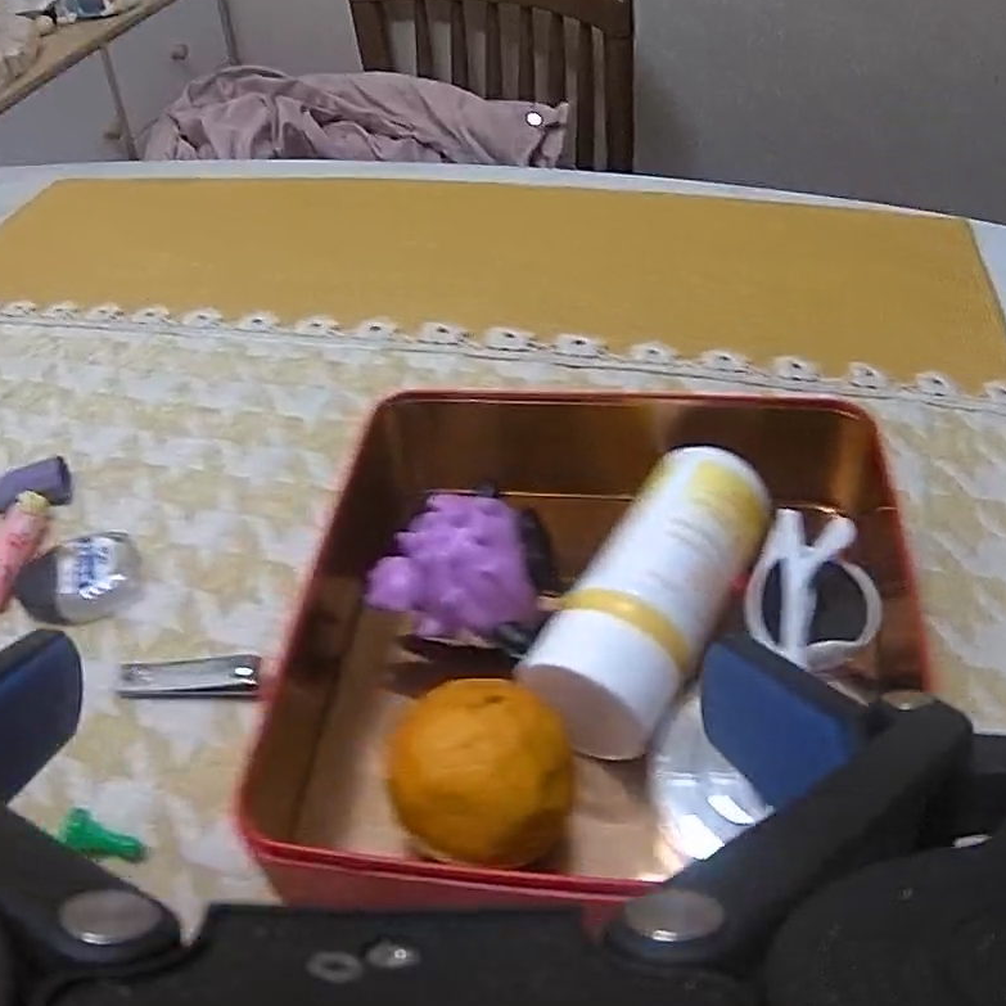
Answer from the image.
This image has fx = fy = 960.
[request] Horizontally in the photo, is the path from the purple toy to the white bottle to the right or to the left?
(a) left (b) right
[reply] b
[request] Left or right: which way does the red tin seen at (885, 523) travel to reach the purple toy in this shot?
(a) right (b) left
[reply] b
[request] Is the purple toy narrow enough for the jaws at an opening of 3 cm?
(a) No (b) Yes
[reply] a
